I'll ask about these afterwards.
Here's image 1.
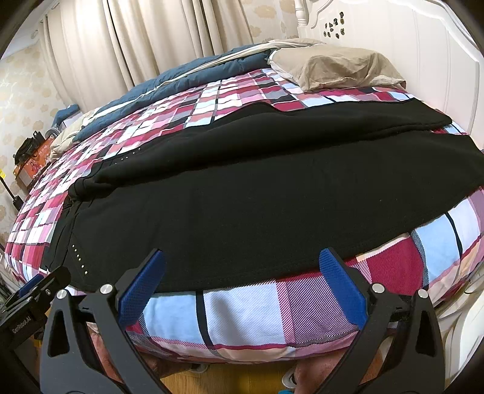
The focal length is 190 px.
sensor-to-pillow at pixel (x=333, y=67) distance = 38.9 centimeters.
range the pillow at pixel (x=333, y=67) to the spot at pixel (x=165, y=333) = 64.8 centimeters.
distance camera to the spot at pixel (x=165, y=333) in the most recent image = 13.3 centimeters.
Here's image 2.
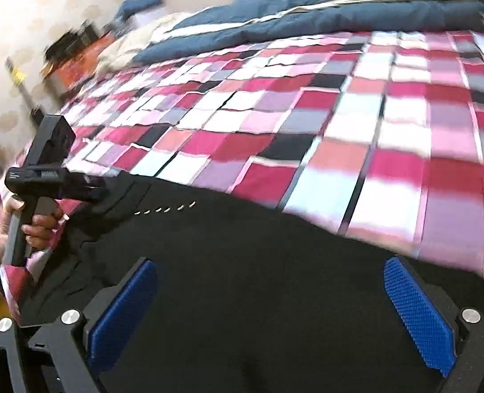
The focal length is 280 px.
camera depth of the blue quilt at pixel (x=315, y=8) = 63.7 centimeters.
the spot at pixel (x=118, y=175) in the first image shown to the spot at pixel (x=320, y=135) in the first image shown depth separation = 3.6 centimeters.
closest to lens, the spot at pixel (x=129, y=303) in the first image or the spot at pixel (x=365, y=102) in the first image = The spot at pixel (x=129, y=303) in the first image.
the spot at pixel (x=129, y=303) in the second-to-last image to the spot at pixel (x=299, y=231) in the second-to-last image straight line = 14.1 centimeters.
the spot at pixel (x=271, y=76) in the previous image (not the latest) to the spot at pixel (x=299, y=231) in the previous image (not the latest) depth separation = 47.9 centimeters.
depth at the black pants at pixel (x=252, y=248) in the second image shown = 24.3 centimeters.
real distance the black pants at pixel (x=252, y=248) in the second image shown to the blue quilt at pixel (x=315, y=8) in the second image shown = 73.2 centimeters.
